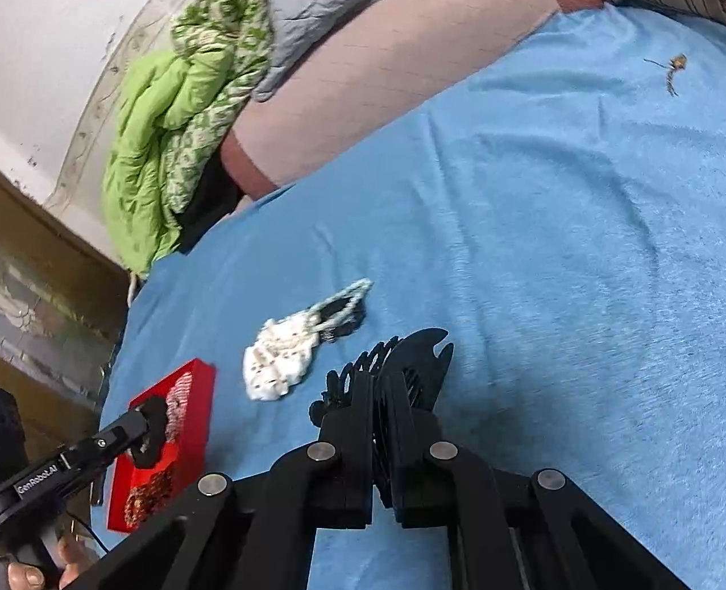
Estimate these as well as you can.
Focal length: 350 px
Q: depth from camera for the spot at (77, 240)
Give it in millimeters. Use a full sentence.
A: The spot at (77, 240) has a depth from the camera of 1029 millimeters.
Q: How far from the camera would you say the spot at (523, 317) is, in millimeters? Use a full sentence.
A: Along the camera's viewing axis, the spot at (523, 317) is 207 millimeters out.
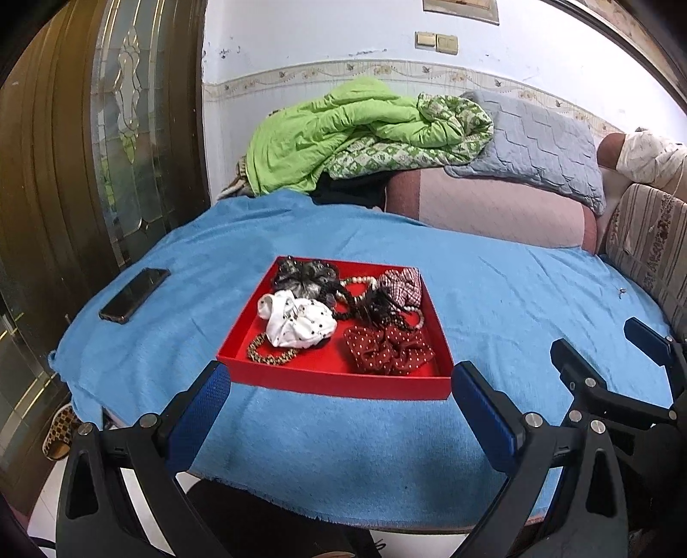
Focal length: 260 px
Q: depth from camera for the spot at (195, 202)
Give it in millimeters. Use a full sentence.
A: The spot at (195, 202) has a depth from the camera of 1044 millimeters.
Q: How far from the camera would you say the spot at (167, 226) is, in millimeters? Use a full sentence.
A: Along the camera's viewing axis, the spot at (167, 226) is 913 millimeters out.
